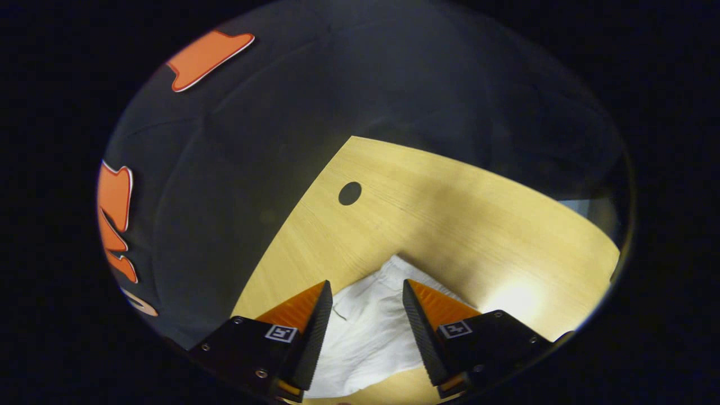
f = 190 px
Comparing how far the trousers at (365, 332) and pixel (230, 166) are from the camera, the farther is pixel (230, 166).
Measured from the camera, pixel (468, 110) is 15.2 in away.
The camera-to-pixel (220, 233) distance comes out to 11.0 in.
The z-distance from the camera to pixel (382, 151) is 13.8 in.
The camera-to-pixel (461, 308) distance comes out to 3.3 in.
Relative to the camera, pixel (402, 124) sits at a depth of 16.6 in.
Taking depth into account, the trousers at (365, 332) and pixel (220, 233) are 13.1 in apart.
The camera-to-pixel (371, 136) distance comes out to 17.1 in.
